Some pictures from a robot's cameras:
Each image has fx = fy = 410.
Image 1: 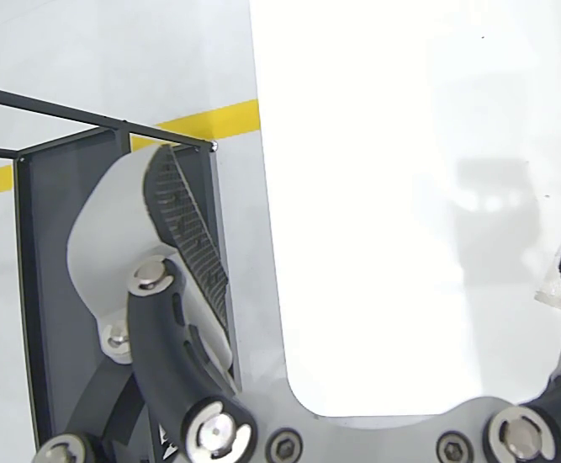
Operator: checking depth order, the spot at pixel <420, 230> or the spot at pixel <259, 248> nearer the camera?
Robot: spot at pixel <420, 230>
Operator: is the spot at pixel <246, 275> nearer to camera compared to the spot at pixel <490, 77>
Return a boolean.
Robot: False
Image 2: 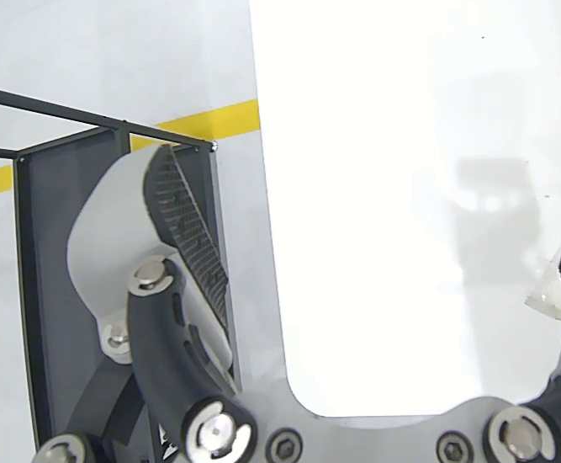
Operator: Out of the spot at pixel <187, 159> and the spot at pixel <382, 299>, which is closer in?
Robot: spot at pixel <382, 299>
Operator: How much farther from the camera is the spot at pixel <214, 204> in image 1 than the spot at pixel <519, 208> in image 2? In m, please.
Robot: 0.88
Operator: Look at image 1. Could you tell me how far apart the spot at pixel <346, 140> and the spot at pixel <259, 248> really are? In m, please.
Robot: 0.79
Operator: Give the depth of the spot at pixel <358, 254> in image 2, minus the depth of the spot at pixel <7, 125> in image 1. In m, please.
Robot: -1.26
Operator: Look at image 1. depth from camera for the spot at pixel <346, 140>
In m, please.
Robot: 0.47
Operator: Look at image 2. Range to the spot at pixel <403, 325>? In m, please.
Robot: 0.45
